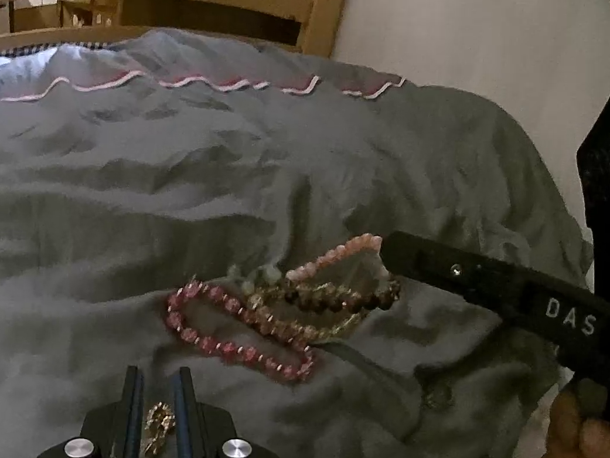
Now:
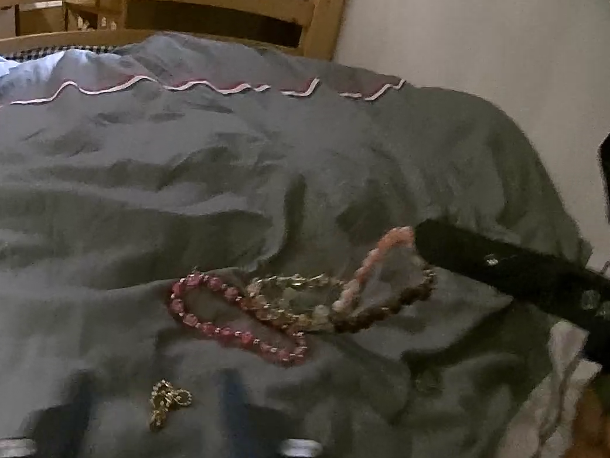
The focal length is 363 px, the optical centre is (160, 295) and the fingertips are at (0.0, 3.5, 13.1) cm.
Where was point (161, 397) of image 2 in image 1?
[157, 422]
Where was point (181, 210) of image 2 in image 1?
[178, 214]
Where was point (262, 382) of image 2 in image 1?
[267, 403]
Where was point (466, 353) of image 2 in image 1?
[478, 364]
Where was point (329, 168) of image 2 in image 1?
[333, 168]
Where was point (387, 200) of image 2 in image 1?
[394, 201]
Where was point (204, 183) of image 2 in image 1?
[202, 184]
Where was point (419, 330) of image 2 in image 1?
[430, 341]
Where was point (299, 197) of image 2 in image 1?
[304, 199]
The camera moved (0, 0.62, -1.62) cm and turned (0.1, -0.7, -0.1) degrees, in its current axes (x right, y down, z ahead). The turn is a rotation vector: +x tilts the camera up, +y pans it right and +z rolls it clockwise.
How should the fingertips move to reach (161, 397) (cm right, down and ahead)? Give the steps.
Same point in image 1: (157, 422)
Lens distortion: small
With the camera's turn undone = (157, 422) rotated by (-0.1, 0.7, 0.1) degrees = (161, 423)
Disparity in y = 423 - 397 = 26 px
Pixels from centre = 423 - 295 = 128 px
Depth = (focal length * move down - pixels from centre * move ahead) / disparity = (363 * 0.62 - 128 * (-1.62)) / 26 = (225.06 - (-207.36)) / 26 = 432.42 / 26 = 16.6 cm
Right of the camera = (x - centre x) * depth / focal length = (161 - 160) * 16.6 / 363 = 0.0 cm
Down from the camera = (y - centre y) * depth / focal length = (397 - 295) * 16.6 / 363 = 4.7 cm
From the fingertips = (right, down, depth) - fingertips = (0.0, 4.7, 16.6) - (0.0, 3.5, 13.1) = (0.0, 1.2, 3.5) cm
Between the fingers? no
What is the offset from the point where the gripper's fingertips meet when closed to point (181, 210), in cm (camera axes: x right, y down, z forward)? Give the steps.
Same point in image 1: (178, 214)
Lens distortion: small
With the camera's turn undone = (178, 214) rotated by (-0.1, 0.7, 0.1) degrees = (183, 215)
Disparity in y = 215 - 210 = 5 px, too small to triangulate
Estimated depth: about 21.9 cm
Right of the camera = (x - centre x) * depth / focal length = (181 - 160) * 21.9 / 363 = 1.3 cm
Down from the camera = (y - centre y) * depth / focal length = (210 - 295) * 21.9 / 363 = -5.1 cm
From the fingertips = (right, down, depth) - fingertips = (1.3, -5.1, 21.9) - (0.0, 3.5, 13.1) = (1.3, -8.6, 8.8) cm
Between the fingers? no
